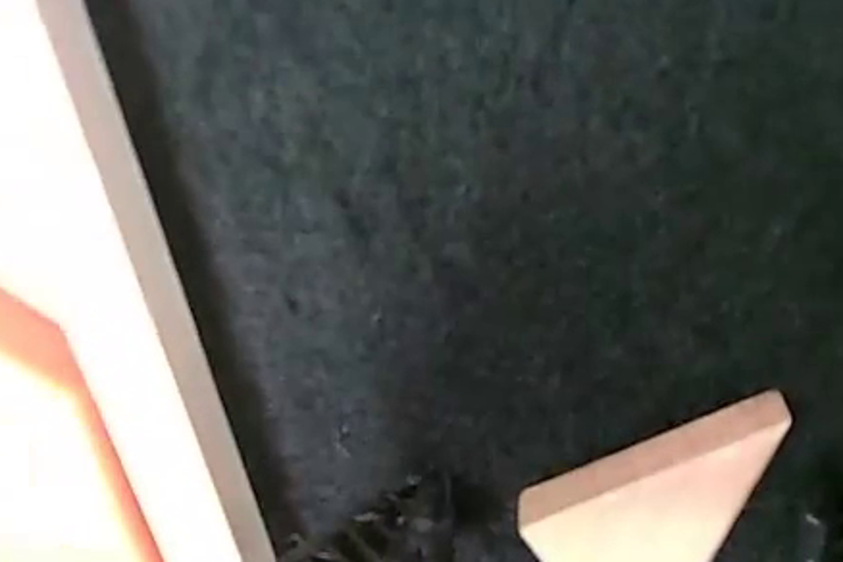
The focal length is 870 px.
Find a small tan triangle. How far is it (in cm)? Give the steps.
Location: (647, 539)
Opposite edges: (580, 467), (719, 548)
Size in pixels = sqrt((719 - 580)^2 + (548 - 467)^2) = 161 px
Actual size: about 2.1 cm
Depth = focal length * actual size / size in pixels = 870 * 2.1 / 161 = 11.3 cm
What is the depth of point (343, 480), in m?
0.113
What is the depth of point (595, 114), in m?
0.089
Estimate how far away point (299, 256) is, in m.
0.097
